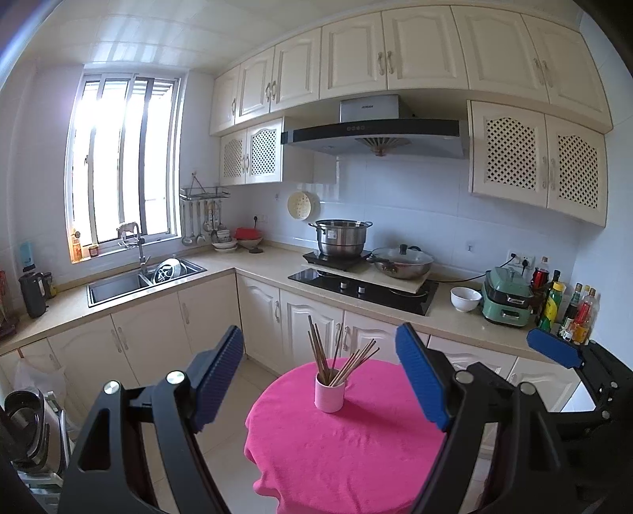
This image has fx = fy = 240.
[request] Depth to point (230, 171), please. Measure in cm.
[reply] Its depth is about 175.3cm.
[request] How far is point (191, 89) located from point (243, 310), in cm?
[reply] Around 180.1cm, point to point.
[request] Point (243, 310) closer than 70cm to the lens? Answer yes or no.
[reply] no
